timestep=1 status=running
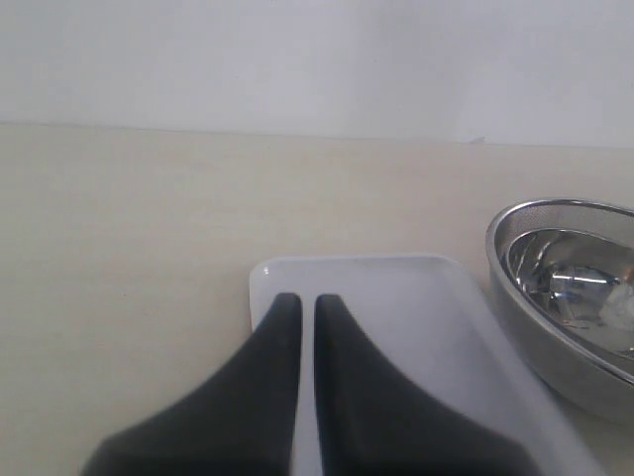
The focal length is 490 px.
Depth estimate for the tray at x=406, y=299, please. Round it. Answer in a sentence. The tray at x=406, y=299 sits about 41 cm away.
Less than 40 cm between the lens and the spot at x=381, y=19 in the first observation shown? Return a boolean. false
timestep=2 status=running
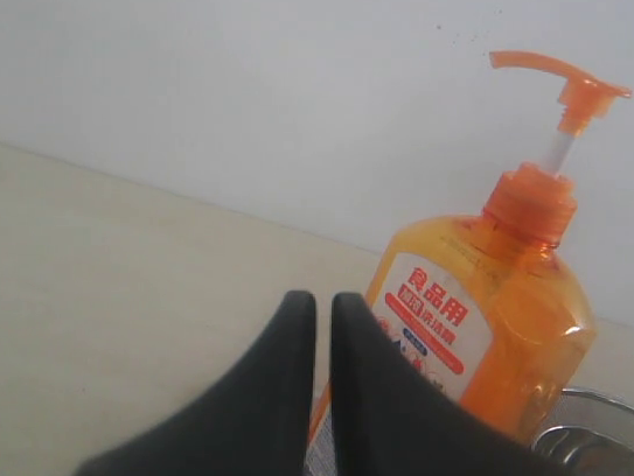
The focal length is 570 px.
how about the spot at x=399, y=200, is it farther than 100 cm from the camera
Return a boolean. false
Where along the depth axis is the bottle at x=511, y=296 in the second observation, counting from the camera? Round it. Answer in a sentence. The camera is 23 cm from the bottle at x=511, y=296 in the second observation.
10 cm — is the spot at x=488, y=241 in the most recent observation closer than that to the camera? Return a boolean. false
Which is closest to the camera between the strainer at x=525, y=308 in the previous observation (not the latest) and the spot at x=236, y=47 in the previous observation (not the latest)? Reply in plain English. Should be the strainer at x=525, y=308 in the previous observation (not the latest).
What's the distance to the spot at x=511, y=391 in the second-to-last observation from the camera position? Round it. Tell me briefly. Roughly 34 cm from the viewpoint.
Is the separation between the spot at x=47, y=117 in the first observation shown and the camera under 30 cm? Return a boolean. false
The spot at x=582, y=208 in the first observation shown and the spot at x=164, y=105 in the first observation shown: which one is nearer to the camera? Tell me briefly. the spot at x=582, y=208 in the first observation shown
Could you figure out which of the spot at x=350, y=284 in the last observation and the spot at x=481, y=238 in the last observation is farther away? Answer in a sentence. It would be the spot at x=350, y=284 in the last observation.
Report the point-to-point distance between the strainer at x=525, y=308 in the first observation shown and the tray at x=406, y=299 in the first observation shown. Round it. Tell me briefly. ~12 cm
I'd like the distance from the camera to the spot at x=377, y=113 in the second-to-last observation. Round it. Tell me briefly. Close to 70 cm.
